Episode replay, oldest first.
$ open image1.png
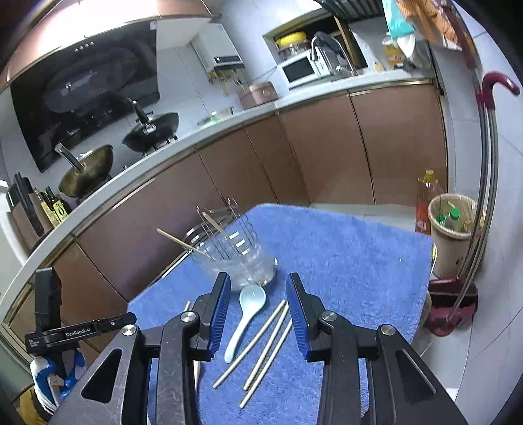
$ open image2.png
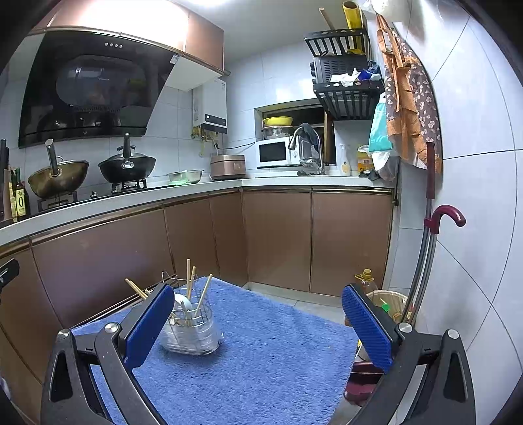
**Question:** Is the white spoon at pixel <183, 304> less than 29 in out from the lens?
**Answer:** yes

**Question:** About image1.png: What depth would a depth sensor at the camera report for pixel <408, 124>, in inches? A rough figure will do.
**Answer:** 25 in.

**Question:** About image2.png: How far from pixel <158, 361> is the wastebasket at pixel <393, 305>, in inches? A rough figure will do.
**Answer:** approx 38 in

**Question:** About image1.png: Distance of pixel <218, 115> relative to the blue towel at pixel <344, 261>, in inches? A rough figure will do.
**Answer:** Around 46 in, point to point.

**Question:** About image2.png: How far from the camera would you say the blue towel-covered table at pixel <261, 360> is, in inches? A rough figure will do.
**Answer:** 14 in.

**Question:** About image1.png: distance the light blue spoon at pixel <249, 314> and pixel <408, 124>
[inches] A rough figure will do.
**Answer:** Estimated: 39 in.

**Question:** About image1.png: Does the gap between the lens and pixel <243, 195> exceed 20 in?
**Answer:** yes

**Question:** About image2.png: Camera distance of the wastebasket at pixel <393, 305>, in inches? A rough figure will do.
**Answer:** The camera is 30 in from the wastebasket at pixel <393, 305>.

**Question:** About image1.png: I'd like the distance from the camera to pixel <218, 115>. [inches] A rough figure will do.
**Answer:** 44 in from the camera.

